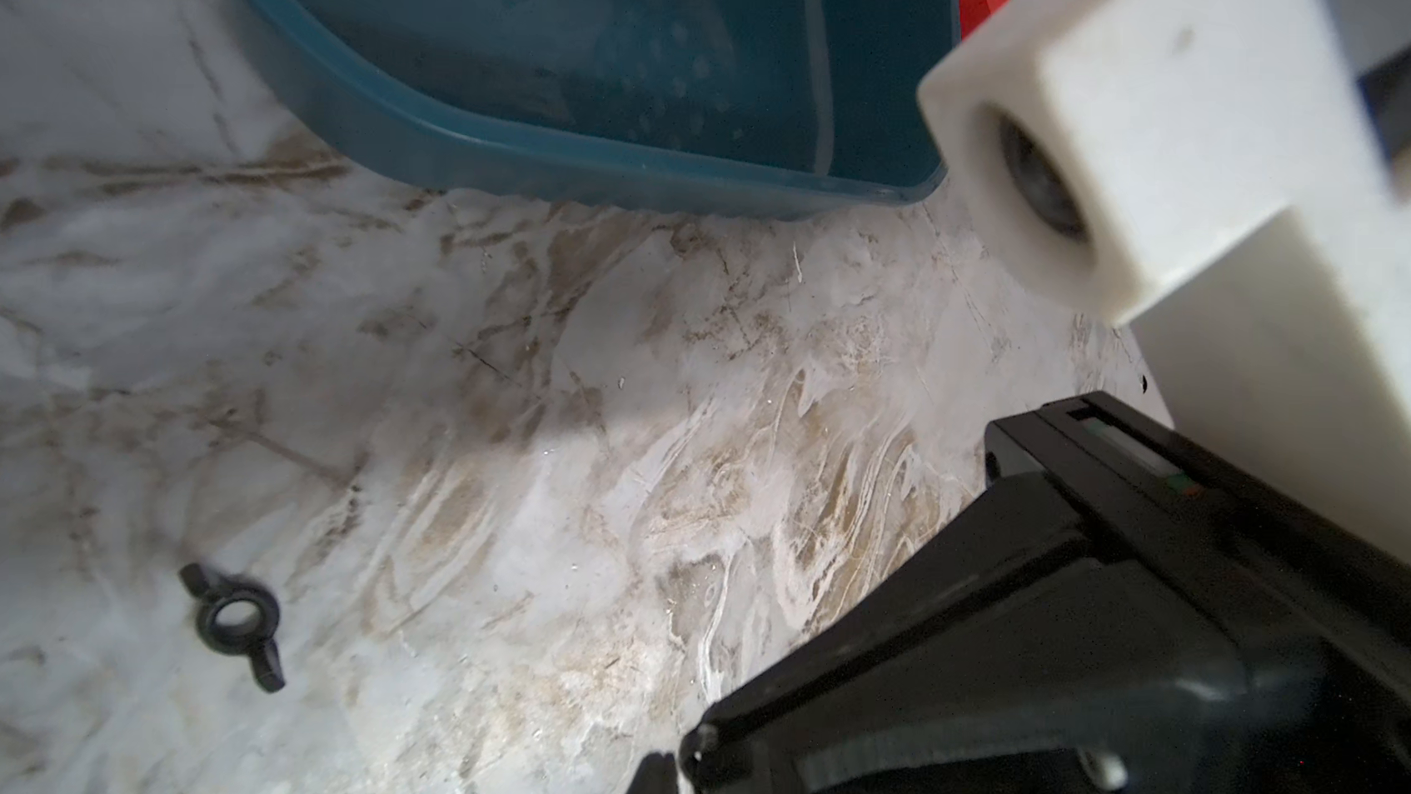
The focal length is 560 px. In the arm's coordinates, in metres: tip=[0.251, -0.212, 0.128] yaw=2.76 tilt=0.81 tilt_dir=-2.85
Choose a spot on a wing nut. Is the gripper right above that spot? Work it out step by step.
Wing nut: at (234, 626)
Where the gripper would land: (707, 771)
Offset right in the picture ≈ -0.065 m
Offset up in the picture ≈ 0.013 m
Picture right, in the arm's axes = (cos(yaw), sin(yaw)) = (cos(2.76), sin(2.76)) = (-0.928, 0.372)
Picture up, in the arm's axes = (-sin(yaw), cos(yaw)) = (-0.372, -0.928)
Move = offset right × picture right + offset up × picture up = -0.065 × (-0.928, 0.372) + 0.013 × (-0.372, -0.928) = (0.055, -0.036) m
Target = tip + move = (0.251, -0.212) + (0.055, -0.036) = (0.306, -0.248) m
Length of the move = √(0.055² + (-0.036)²) = 0.066 m
Lined up (within 0.02 m)? 0.066 ≥ 0.02, so no
